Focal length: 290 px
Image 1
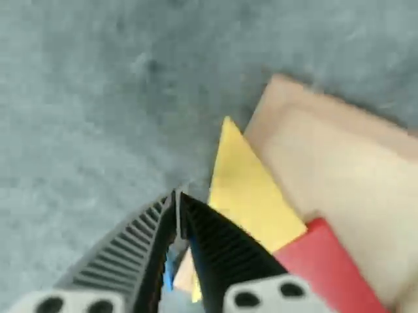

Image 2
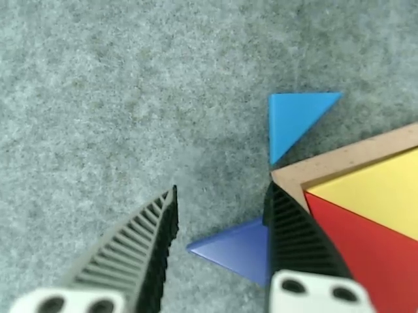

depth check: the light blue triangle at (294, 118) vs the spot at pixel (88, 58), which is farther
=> The spot at pixel (88, 58)
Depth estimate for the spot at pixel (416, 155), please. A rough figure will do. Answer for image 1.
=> 14 centimetres
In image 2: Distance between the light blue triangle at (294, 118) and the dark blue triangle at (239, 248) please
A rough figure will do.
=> 7 centimetres
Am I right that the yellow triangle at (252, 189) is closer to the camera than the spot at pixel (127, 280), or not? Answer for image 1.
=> Nope
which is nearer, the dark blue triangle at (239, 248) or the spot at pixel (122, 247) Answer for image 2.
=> The spot at pixel (122, 247)
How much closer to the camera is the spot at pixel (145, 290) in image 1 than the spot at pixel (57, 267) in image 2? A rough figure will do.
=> 8 centimetres
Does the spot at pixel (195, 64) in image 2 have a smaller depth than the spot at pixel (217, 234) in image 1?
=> Nope
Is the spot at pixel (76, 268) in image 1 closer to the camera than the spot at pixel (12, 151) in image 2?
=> Yep
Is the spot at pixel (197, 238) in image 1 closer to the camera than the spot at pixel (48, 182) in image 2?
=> Yep
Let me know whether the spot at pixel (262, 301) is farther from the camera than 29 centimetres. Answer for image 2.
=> Nope
